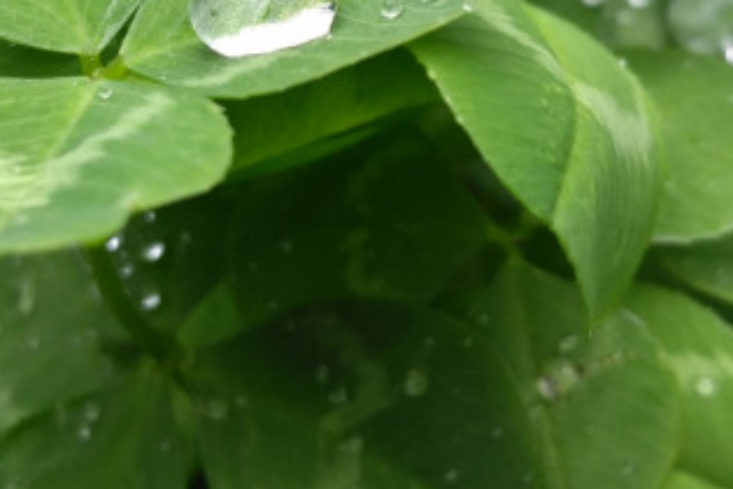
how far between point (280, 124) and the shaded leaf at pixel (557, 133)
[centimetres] 1.4 cm.
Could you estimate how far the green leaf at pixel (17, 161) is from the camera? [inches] 4.0 in.
